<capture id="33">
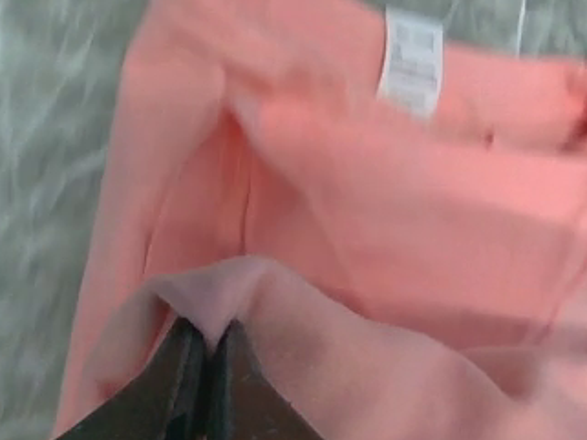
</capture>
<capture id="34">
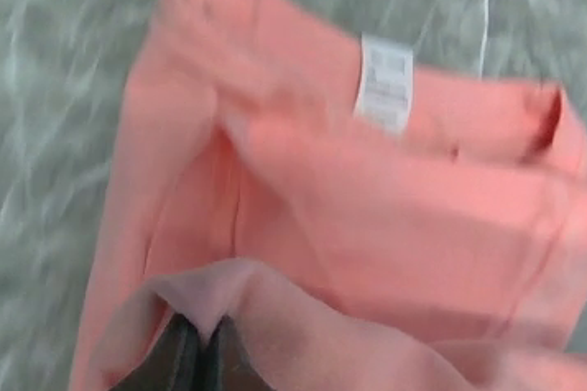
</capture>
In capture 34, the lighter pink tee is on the right.
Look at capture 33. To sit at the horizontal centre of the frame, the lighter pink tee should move left.
